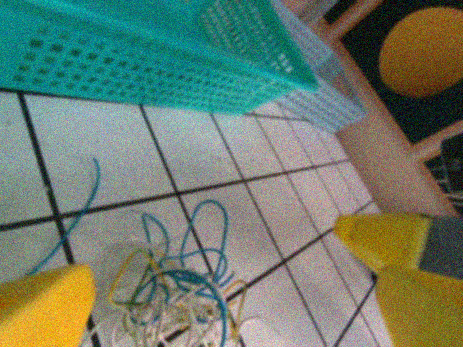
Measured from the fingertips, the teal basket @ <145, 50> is 165 mm away.
